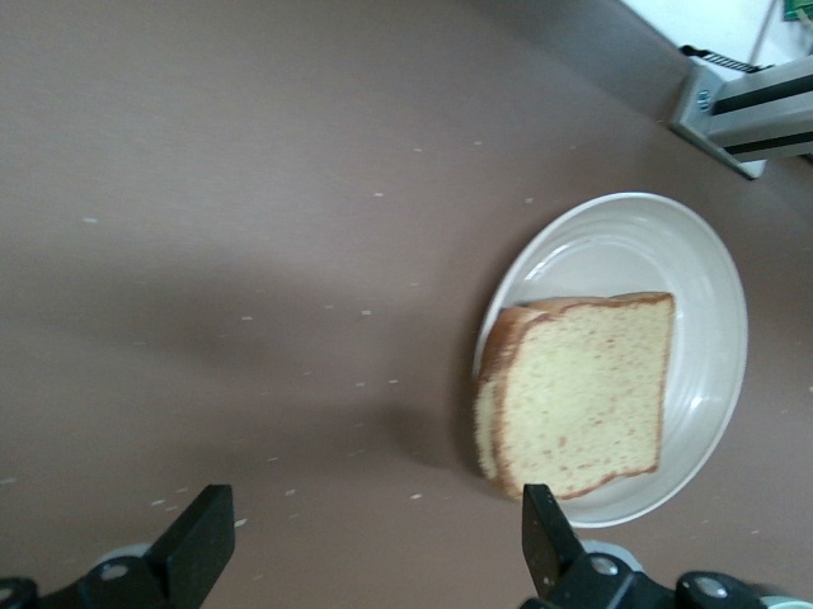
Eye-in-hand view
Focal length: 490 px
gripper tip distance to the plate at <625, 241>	221 millimeters
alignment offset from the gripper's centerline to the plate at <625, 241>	141 millimeters to the right / 92 millimeters up
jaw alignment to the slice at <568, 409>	92 millimeters to the right / 3 millimeters up
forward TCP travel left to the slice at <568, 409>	91 millimeters
